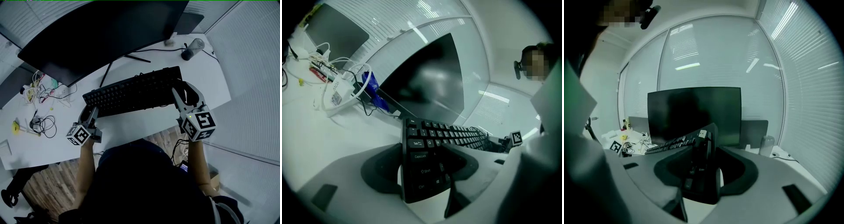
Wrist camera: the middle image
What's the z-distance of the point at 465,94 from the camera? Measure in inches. 28 inches
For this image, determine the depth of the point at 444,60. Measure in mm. 217 millimeters
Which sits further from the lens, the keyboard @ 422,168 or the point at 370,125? the point at 370,125
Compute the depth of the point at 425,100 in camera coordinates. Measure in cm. 26 centimeters
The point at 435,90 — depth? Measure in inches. 10 inches
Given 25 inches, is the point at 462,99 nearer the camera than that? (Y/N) Y
